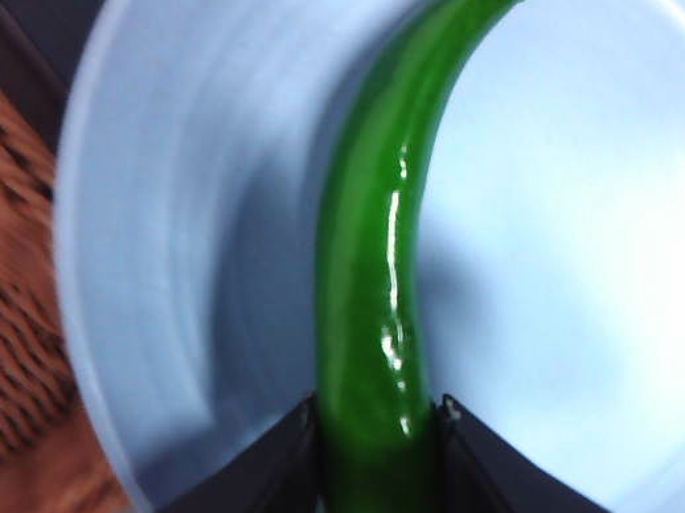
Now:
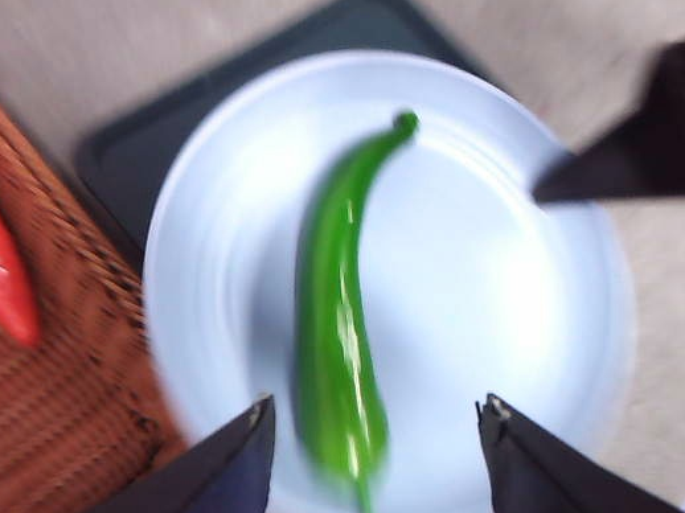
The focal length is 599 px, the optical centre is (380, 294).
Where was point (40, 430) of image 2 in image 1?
out of view
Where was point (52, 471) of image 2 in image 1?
out of view
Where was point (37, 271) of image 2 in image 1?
out of view
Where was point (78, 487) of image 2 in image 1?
out of view
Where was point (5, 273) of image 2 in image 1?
out of view
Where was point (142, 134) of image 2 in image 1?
out of view
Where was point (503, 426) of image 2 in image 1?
on the gripper
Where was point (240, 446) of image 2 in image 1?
on the gripper
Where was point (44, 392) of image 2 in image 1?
out of view
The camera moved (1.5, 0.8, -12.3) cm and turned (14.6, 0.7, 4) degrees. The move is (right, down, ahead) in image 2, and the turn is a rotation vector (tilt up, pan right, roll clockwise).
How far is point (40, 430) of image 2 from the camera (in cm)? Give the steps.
In image 1: out of view, so can't triangulate
Estimated depth ≈ 30.5 cm
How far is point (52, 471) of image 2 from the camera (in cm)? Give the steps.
In image 1: out of view, so can't triangulate
Estimated depth ≈ 29.9 cm
